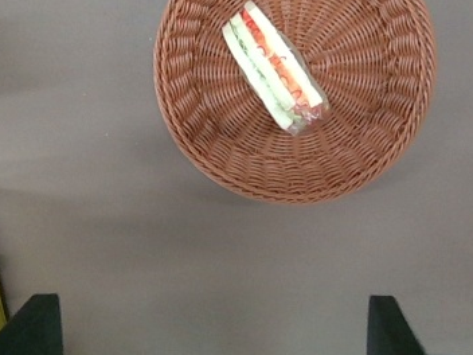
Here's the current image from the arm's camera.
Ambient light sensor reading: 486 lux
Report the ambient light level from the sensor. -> The ambient light level is 486 lux.
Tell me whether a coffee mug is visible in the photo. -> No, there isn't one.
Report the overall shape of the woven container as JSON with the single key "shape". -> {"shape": "round"}
Which one, up or down in the camera frame, makes the tool point straight at the sandwich at <274, 69>? -> Up
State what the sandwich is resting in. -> In the wicker basket.
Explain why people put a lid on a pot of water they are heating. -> A lid traps heat and steam, so the water boils sooner.
Relative to my gripper, is the sandwich at <274, 69> on the left or the right? -> Right
